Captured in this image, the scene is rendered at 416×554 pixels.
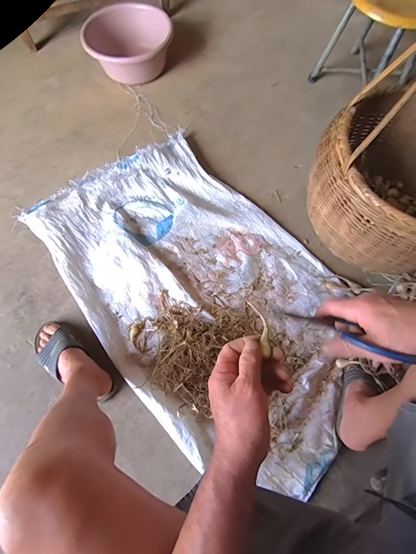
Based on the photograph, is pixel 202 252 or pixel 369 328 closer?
pixel 369 328

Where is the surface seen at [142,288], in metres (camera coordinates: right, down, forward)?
(-0.175, 0.031, 0.781)

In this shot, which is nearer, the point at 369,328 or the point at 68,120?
the point at 369,328

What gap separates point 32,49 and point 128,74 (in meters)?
0.440

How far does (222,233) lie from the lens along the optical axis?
860 millimetres

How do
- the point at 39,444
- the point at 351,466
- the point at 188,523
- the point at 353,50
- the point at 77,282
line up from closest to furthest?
the point at 188,523, the point at 39,444, the point at 351,466, the point at 77,282, the point at 353,50

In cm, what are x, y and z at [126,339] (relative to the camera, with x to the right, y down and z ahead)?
(-20.6, 15.7, 74.4)

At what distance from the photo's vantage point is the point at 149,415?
0.664 m

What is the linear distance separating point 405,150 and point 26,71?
1.359 m

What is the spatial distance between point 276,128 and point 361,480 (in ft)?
3.423

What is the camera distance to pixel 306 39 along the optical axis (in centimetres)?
123.8

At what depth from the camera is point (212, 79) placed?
43.49 inches

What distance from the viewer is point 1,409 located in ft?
2.259

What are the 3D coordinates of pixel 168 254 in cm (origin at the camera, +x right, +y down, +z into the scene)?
(-11.2, -6.4, 82.6)

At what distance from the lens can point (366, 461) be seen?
64.7 cm

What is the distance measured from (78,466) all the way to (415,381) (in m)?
0.477

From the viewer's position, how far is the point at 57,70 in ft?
3.746

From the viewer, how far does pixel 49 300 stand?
2.571 ft

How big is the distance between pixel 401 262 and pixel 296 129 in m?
0.648

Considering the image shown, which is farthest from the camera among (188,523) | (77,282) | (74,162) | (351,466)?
(74,162)

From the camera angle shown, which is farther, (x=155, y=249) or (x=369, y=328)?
(x=155, y=249)

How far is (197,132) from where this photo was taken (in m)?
0.993

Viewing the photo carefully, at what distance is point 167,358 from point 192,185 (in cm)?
51.5
